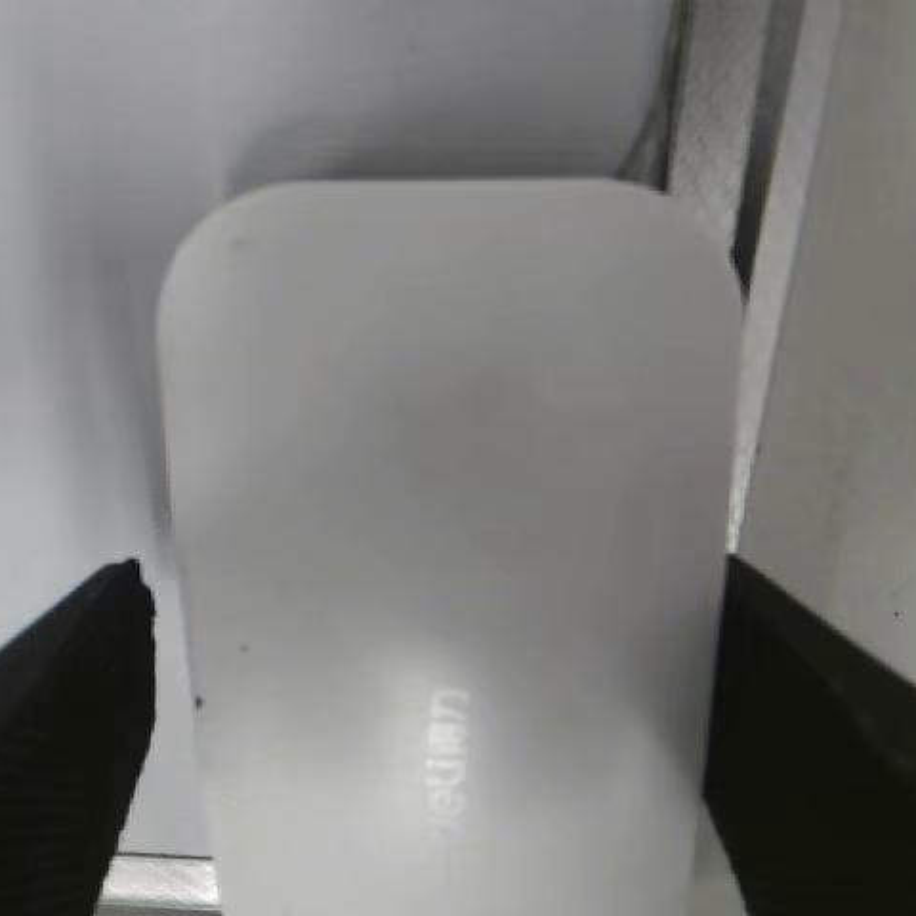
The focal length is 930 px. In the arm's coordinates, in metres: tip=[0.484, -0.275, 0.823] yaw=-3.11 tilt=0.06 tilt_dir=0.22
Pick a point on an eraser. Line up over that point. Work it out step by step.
Eraser: at (439, 516)
Going straight down, the gripper lands at: (415, 619)
Offset right in the image ≈ 0.003 m
Offset up in the image ≈ 0.021 m
Image right, in the arm's axes = (cos(yaw), sin(yaw)) = (cos(-3.11), sin(-3.11)) = (-1.000, -0.032)
Image up, in the arm's axes = (-sin(yaw), cos(yaw)) = (0.032, -1.000)
Move = offset right × image right + offset up × image up = 0.003 × (-1.000, -0.032) + 0.021 × (0.032, -1.000) = (-0.002, -0.021) m
Goal = tip + move = (0.484, -0.275) + (-0.002, -0.021) = (0.482, -0.296) m
Distance to move = √((-0.002)² + (-0.021)²) = 0.021 m
Lined up before moving (within 0.02 m)? 0.021 ≥ 0.02, so no
